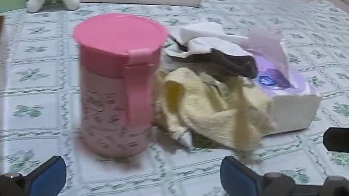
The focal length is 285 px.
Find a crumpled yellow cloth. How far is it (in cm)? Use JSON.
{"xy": [209, 113], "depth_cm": 32.5}
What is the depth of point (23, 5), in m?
0.65
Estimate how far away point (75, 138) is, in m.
0.33
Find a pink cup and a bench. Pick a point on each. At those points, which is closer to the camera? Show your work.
Pink cup: at (119, 88), depth ≈ 26.0 cm
Bench: at (343, 63), depth ≈ 56.6 cm
Depths: 26.0 < 56.6
Closer: pink cup
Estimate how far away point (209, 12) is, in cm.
70.1
